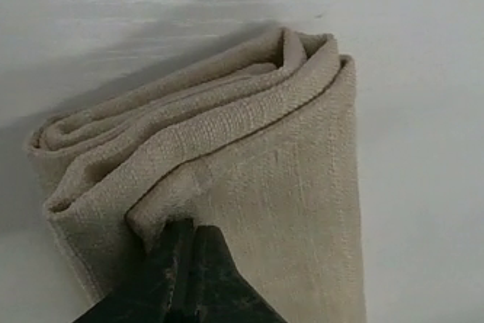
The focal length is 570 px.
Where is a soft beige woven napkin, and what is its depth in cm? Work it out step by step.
Position in the image: (237, 141)
Endpoints: (47, 194), (357, 180)
Apparent span = sqrt((357 - 47)^2 + (194 - 180)^2) = 310 px
Actual span: about 8.1 cm
Distance = focal length * actual span / apparent span = 570 * 8.1 / 310 = 14.9 cm
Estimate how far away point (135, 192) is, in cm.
13.3
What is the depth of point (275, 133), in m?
0.14
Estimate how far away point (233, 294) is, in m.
0.09
